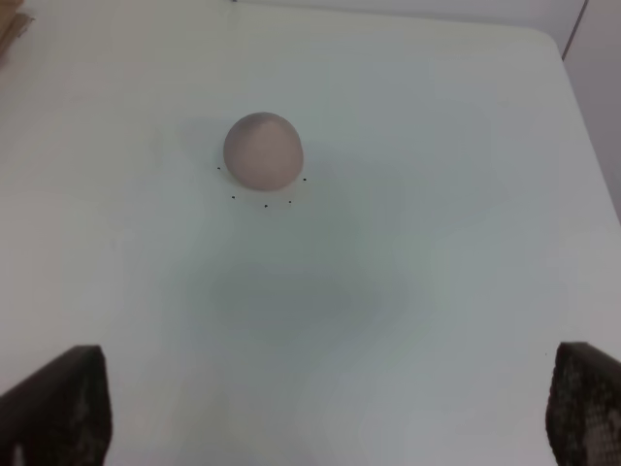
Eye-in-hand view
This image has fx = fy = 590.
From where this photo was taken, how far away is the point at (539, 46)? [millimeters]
680 mm.
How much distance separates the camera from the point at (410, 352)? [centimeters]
Approximately 42 cm.
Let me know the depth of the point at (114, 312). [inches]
I'd estimate 17 in.
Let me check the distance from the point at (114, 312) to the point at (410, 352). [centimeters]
Roughly 21 cm in a straight line.
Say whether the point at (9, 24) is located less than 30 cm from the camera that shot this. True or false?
False.
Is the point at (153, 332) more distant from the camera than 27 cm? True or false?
True.
